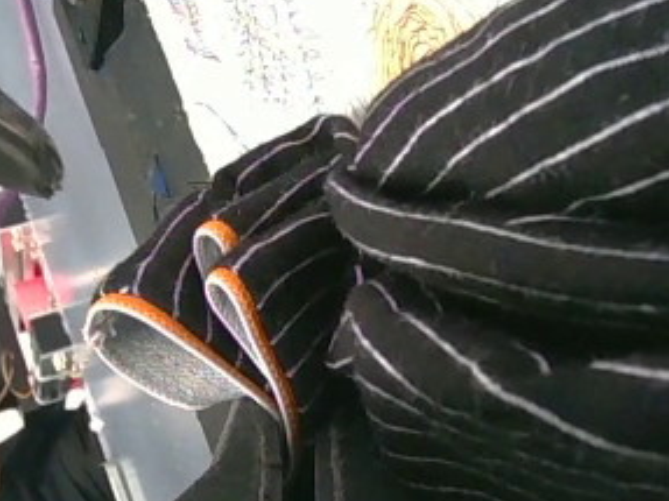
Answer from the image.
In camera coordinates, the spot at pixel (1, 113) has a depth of 0.13 meters.
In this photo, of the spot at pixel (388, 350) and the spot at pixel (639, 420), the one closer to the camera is the spot at pixel (639, 420).
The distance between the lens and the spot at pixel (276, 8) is 0.18 meters.
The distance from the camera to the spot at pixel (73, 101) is 0.40 meters.
